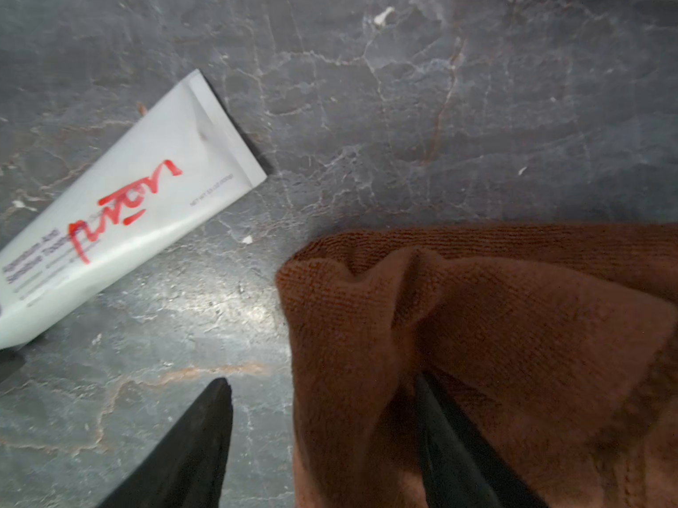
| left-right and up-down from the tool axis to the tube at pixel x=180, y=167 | 6 centimeters left, 6 centimeters up. |
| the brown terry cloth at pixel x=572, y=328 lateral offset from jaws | 6 centimeters right. |
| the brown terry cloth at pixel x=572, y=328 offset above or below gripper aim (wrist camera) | 3 centimeters up. |
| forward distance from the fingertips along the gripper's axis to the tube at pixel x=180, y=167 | 6 centimeters. |
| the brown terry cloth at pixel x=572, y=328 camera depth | 8 centimeters. |
